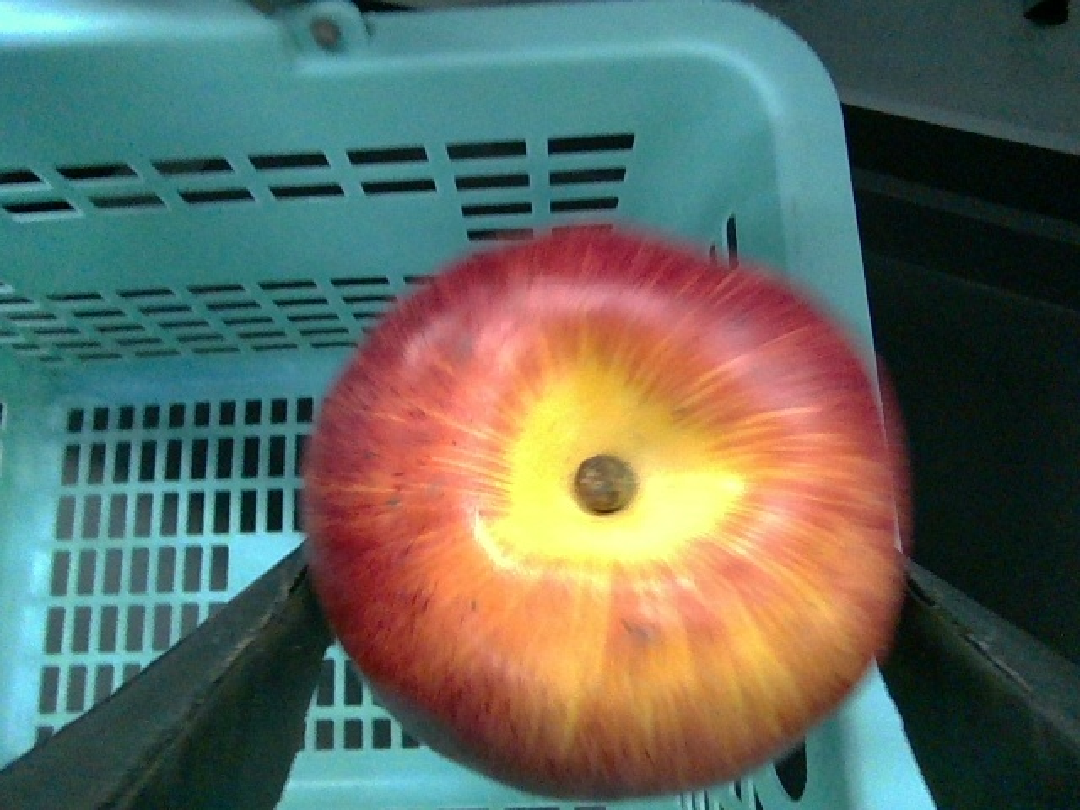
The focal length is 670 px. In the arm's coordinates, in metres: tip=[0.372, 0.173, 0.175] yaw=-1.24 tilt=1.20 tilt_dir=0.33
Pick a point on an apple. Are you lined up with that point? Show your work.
Apple: pixel (599, 508)
Going straight down, the gripper lands at: (593, 563)
Gap right in the picture ≈ -0.001 m
Gap up in the picture ≈ -0.007 m, ignoring height (the point only appears above the landing spot because of the viewpoint)
Picture right, in the arm's axes = (cos(yaw), sin(yaw)) = (cos(-1.24), sin(-1.24)) = (0.325, -0.946)
Picture up, in the arm's axes = (-sin(yaw), cos(yaw)) = (0.946, 0.325)
Move = gap right · picture right + gap up · picture up = -0.001 · (0.325, -0.946) + (-0.007) · (0.946, 0.325) = (-0.007, -0.001) m
New position = tip + move = (0.372, 0.173) + (-0.007, -0.001) = (0.365, 0.172) m
Length of the move = √((-0.007)² + (-0.001)²) = 0.007 m
Lined up (within 0.02 m)? 0.007 < 0.02, so yes
